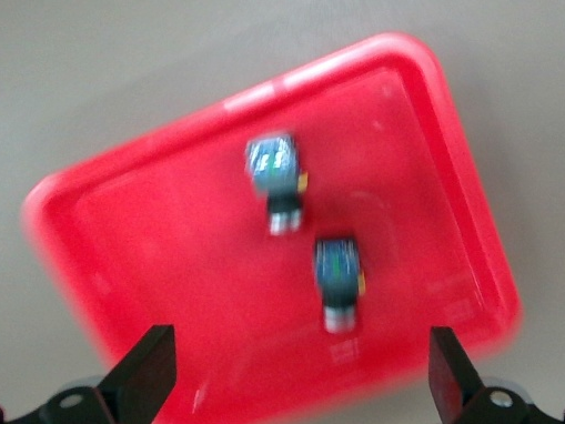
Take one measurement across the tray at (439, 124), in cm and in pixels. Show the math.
Actual size ~ 33.2 cm
Edge pixels: (91, 330), (477, 175)
Size in pixels = sqrt((477 - 91)**2 + (330 - 175)**2) = 416 px
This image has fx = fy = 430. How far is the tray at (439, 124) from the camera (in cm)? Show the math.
Distance from the camera = focal length * actual size / size in pixels = 430 * 33.2 / 416 = 34.3 cm
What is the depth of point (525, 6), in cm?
31.9
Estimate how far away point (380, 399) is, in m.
0.40
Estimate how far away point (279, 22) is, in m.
0.32
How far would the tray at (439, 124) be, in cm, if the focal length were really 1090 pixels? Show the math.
Distance from the camera = focal length * actual size / size in pixels = 1090 * 33.2 / 416 = 87.0 cm
